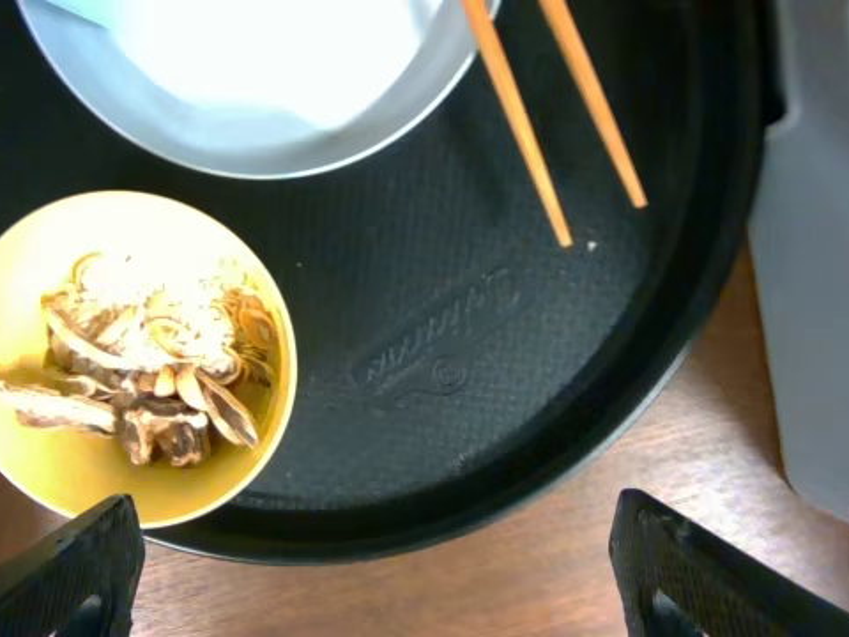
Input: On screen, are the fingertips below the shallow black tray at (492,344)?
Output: Yes.
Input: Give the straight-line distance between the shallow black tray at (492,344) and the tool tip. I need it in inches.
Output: About 6.4 in.
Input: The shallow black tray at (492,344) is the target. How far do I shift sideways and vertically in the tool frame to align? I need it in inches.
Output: Right: 1.9 in, down: 1.8 in.
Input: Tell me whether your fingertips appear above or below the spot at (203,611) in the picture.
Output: Above.
